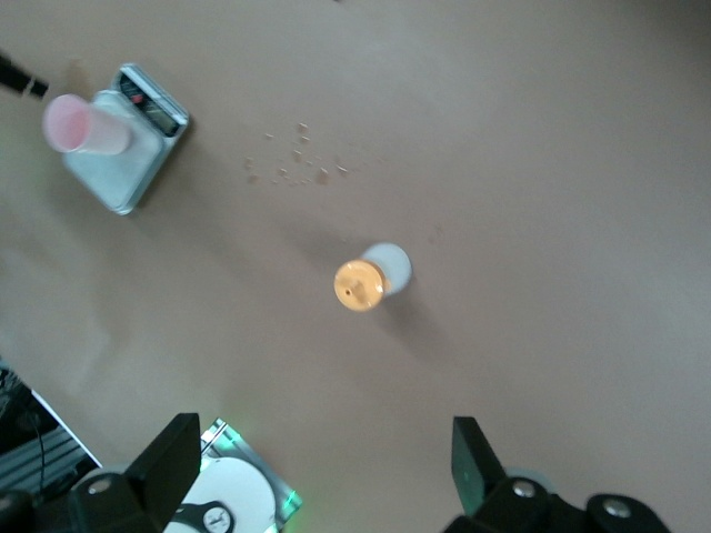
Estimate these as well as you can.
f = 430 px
Hey, can you tell me if the cup is wider than 0.089 m? Reply YES or NO. NO
how far and which way, in camera directions (left/right, up/down, forward/back), is the cup at (74, 127) from the scale at (119, 178)? Use m. Count right and down and forward as positive. (-0.016, -0.053, -0.083)
